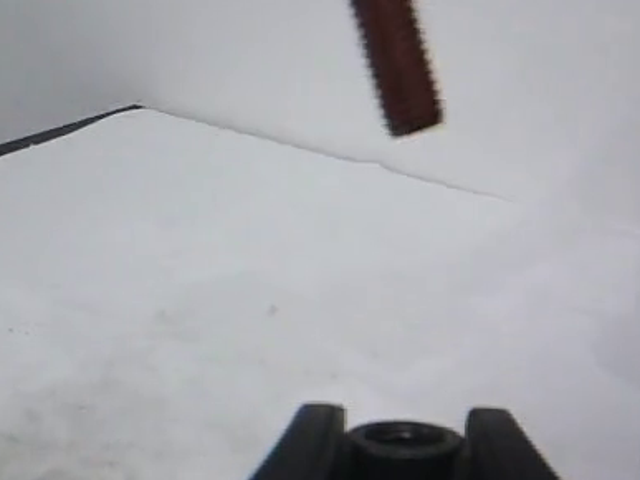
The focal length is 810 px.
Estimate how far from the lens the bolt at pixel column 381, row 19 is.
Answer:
About 111 mm.
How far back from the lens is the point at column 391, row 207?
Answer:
About 737 mm.
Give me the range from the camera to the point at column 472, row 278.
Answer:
About 621 mm.
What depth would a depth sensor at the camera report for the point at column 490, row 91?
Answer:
About 740 mm.
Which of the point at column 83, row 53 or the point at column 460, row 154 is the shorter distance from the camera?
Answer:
The point at column 460, row 154.
